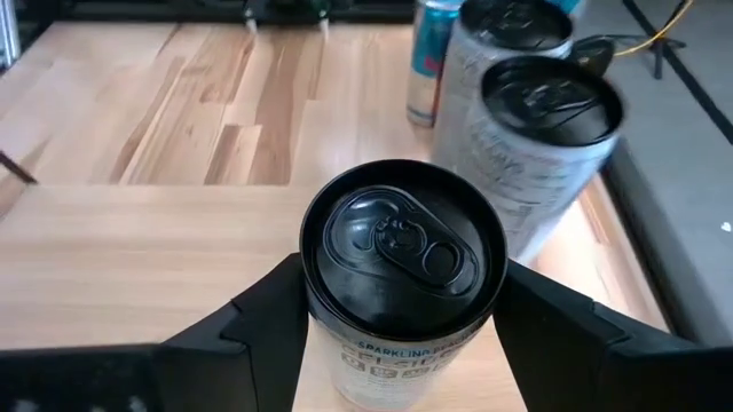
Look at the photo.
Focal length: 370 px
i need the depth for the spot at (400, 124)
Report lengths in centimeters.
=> The depth is 43.2 cm.
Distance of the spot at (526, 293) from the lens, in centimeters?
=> I'd estimate 8.2 cm.
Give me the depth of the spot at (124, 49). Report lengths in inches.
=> Somewhere near 20.5 in.
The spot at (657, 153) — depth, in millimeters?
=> I'd say 1562 mm.
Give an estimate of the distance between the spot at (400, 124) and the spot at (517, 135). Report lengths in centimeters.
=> I'd say 30.5 cm.
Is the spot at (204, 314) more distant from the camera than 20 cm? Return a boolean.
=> true
